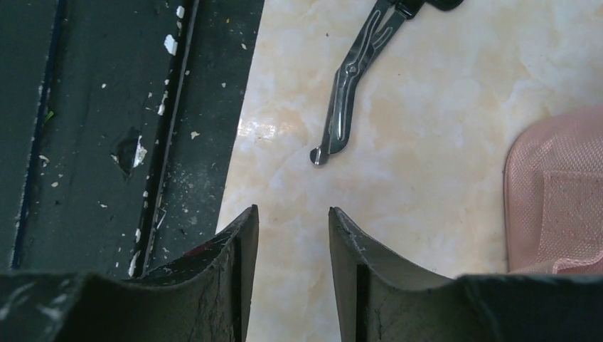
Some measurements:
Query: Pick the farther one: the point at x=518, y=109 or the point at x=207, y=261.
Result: point at x=518, y=109
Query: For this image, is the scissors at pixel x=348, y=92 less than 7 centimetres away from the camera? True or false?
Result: false
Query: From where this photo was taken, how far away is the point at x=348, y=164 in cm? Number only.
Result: 18.0
